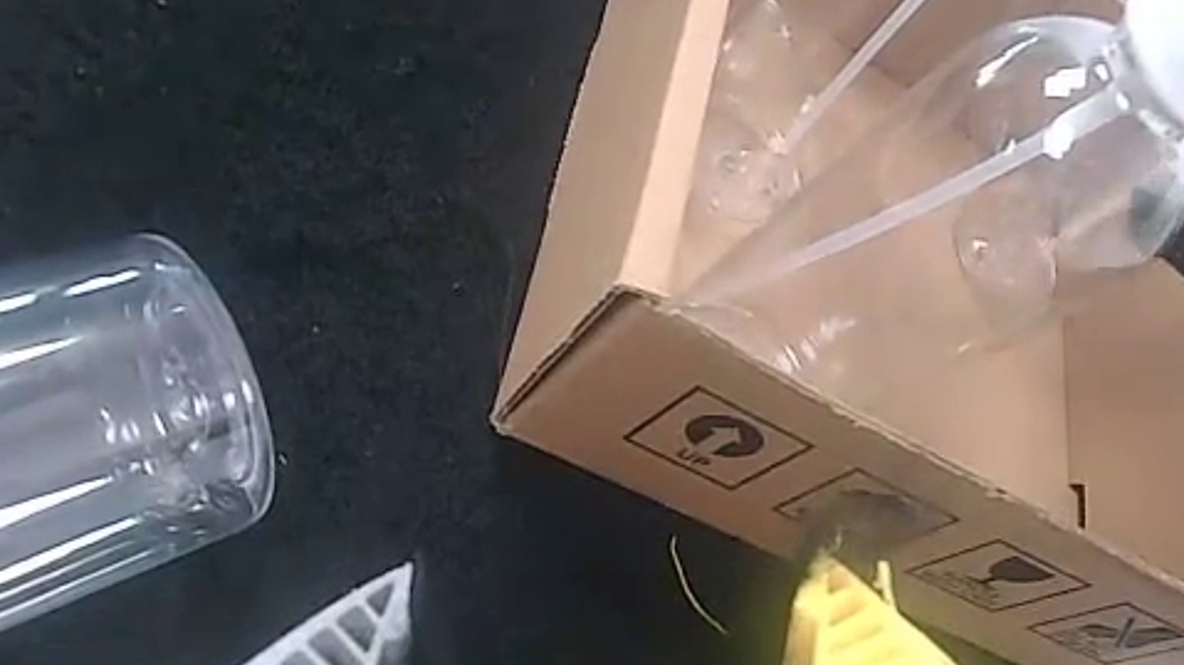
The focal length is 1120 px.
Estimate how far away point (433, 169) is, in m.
0.224
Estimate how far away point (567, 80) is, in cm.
25.1
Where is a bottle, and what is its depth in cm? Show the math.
Location: (1031, 171)
Endpoints: (996, 31), (1137, 266)
Apparent size = √((1137 − 996)² + (266 − 31)²) = 274 px
Actual size ≈ 3.9 cm
Distance = focal length × actual size ÷ apparent size = 1120 × 3.9 ÷ 274 = 15.9 cm
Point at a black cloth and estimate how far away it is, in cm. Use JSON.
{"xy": [300, 70], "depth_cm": 22.0}
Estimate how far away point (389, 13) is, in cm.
23.6
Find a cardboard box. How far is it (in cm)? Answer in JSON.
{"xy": [1096, 510], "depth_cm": 25.7}
